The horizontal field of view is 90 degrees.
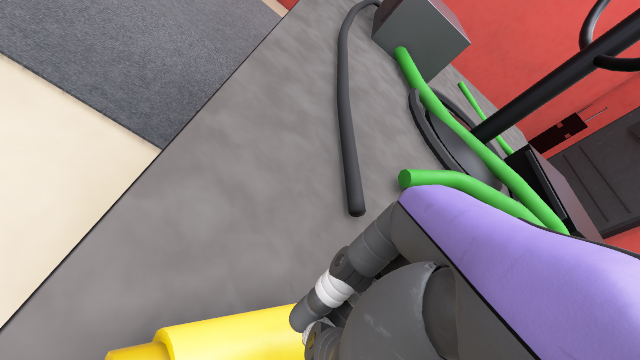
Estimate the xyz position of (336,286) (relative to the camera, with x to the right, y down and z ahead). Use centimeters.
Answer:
(0.7, 4.8, 14.4)

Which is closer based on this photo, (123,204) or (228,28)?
(123,204)

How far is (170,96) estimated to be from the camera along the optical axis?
1.34 m

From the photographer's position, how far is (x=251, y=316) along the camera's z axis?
0.19 meters

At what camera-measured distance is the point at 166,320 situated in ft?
0.66

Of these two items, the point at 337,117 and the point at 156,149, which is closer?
the point at 337,117

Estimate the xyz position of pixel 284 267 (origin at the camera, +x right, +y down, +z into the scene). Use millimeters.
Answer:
(-31, 76, 278)

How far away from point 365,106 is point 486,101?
1.03m

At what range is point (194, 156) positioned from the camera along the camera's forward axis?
0.29 m

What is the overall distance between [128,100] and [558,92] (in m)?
1.33

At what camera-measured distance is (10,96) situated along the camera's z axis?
3.206 ft

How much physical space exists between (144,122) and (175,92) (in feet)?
0.79

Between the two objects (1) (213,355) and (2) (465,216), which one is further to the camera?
(1) (213,355)

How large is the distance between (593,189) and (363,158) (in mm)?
2590

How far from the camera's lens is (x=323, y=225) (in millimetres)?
337

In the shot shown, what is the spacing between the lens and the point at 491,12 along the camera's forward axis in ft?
8.02

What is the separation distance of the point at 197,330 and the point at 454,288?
0.14 metres

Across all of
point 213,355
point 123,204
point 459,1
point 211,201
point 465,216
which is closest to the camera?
point 465,216

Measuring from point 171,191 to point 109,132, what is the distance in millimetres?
1063

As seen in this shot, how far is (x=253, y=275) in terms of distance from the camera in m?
0.26

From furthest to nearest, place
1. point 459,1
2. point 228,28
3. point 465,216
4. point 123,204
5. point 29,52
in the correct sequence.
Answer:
point 459,1 > point 228,28 > point 29,52 > point 123,204 > point 465,216

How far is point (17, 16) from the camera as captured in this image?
44.09 inches

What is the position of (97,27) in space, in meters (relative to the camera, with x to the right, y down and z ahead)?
(-0.908, -0.622, 1.310)
